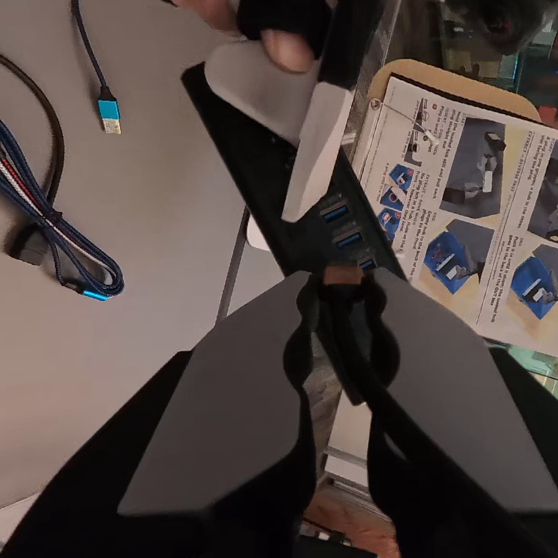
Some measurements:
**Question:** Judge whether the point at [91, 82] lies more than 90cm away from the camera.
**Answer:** No

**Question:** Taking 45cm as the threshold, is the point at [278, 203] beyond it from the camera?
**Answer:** No

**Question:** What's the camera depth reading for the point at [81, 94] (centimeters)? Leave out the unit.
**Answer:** 36.7

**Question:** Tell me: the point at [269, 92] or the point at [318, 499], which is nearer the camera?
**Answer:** point at [269, 92]

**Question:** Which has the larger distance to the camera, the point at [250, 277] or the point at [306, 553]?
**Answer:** point at [306, 553]

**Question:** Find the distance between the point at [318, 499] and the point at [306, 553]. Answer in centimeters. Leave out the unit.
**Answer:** 231.6

